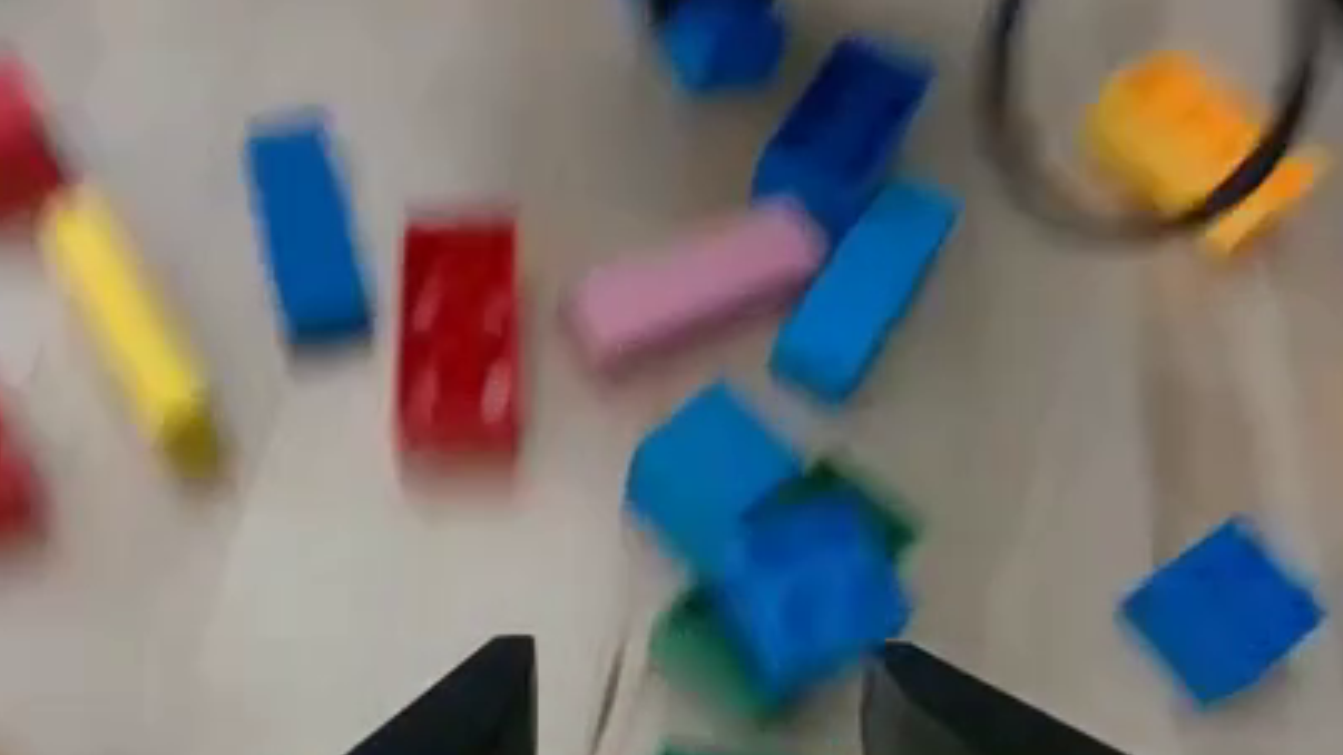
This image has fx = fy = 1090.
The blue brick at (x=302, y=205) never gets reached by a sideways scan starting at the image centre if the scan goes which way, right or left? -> Right.
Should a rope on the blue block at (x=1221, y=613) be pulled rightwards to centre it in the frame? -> No.
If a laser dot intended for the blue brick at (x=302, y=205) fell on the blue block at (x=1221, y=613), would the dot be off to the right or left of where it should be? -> Right.
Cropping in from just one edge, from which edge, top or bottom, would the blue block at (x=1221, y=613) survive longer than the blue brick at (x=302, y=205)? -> Top.
